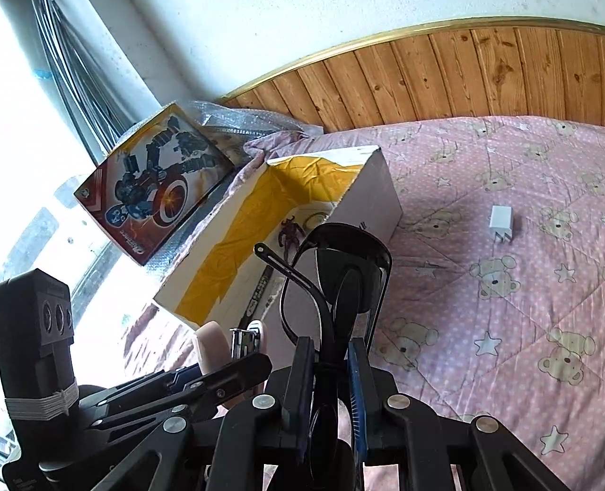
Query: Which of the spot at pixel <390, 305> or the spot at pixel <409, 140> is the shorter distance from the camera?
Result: spot at pixel <390, 305>
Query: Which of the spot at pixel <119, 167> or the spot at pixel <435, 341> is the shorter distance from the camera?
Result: spot at pixel <435, 341>
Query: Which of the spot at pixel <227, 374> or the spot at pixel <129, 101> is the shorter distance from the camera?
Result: spot at pixel <227, 374>
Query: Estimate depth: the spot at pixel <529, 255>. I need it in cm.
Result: 26.9
